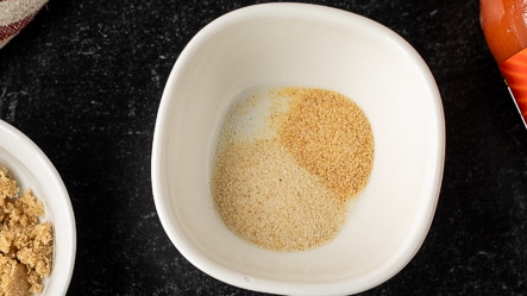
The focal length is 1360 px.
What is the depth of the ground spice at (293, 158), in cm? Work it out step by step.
Opposite edges: (289, 86), (289, 251)
True size ≈ 5.4 cm
Apparent size = 251 - 86 = 165 px
Depth = focal length * true size / apparent size = 1360 * 5.4 / 165 = 44.5 cm
